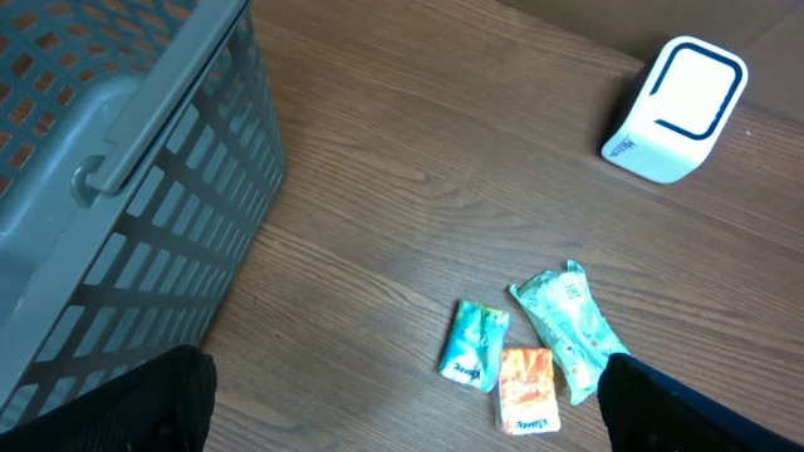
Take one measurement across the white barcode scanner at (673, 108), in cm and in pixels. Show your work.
Real span ≈ 9.0 cm
Endpoints: (641, 89), (718, 136)
Span in pixels = √((718 − 641)² + (136 − 89)²) = 90 px
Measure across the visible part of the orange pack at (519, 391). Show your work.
Real span ≈ 5.1 cm
Endpoints: (499, 392), (554, 390)
Span in pixels = √((554 − 499)² + (392 − 390)²) = 55 px
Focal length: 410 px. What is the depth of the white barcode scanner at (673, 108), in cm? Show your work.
Depth = focal length × real span ÷ span in pixels = 410 × 9.0 ÷ 90 = 41.0 cm
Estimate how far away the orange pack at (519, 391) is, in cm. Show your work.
Depth = focal length × real span ÷ span in pixels = 410 × 5.1 ÷ 55 = 38.0 cm
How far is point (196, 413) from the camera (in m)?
0.093
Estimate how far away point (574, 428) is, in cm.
39.8
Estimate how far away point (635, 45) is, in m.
0.492
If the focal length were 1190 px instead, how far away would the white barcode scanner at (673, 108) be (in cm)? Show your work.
Depth = focal length × real span ÷ span in pixels = 1190 × 9.0 ÷ 90 = 119.0 cm
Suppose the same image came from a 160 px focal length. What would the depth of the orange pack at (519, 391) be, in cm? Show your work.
Depth = focal length × real span ÷ span in pixels = 160 × 5.1 ÷ 55 = 14.8 cm
